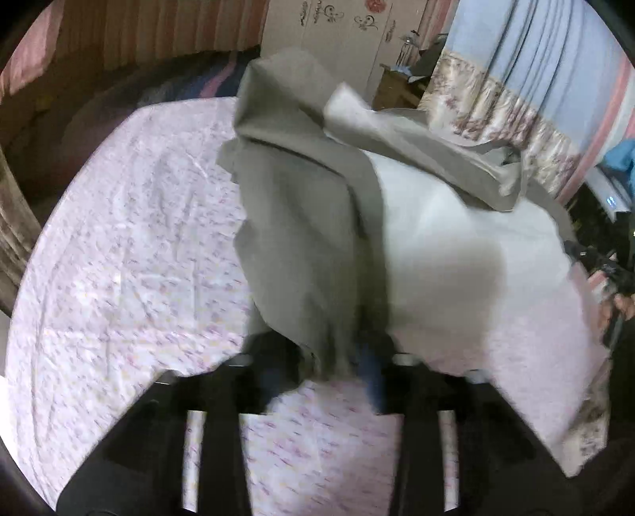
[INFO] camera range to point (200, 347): 14.1 cm
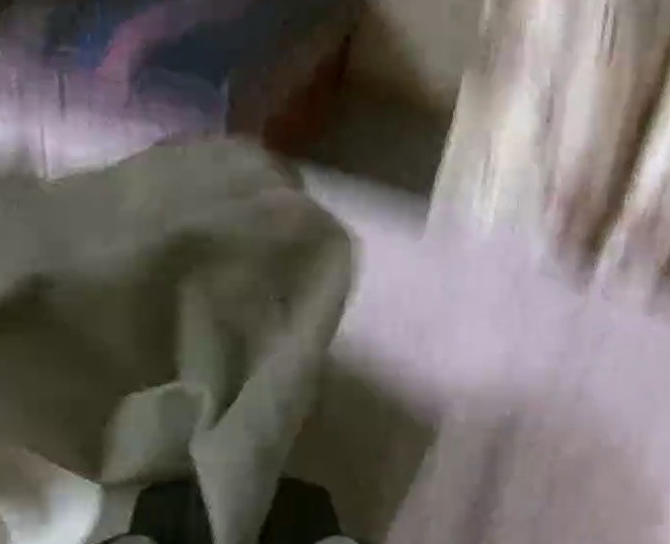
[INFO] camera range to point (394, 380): 30.7 cm
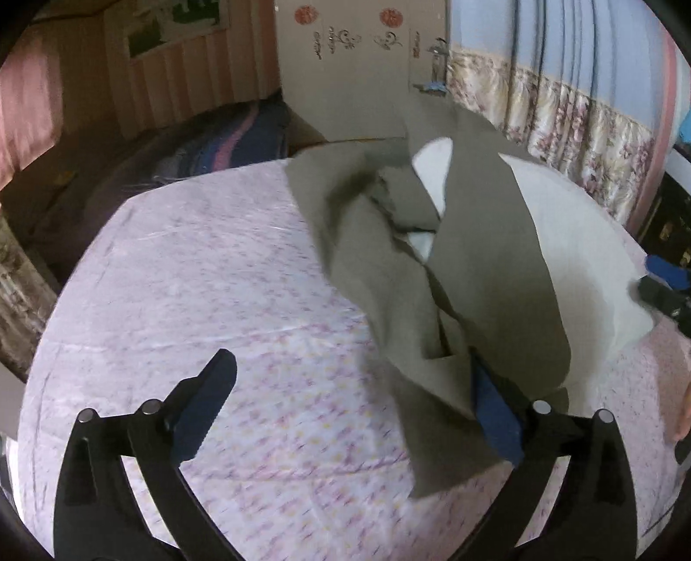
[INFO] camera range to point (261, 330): 19.9 cm
